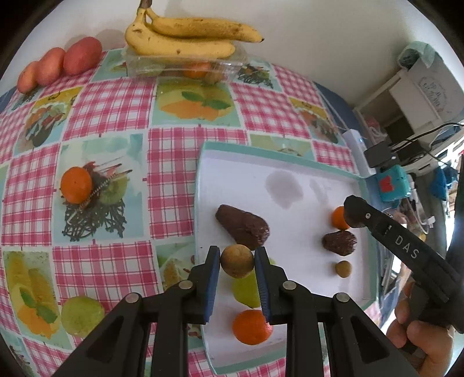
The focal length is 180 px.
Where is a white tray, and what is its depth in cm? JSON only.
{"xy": [290, 162], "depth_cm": 21.4}
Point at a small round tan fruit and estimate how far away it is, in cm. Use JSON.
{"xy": [236, 260], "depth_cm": 11.2}
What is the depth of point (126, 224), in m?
0.147
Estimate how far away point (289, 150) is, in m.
0.240
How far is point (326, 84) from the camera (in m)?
0.394
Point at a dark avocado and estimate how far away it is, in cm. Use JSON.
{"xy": [242, 227], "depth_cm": 15.8}
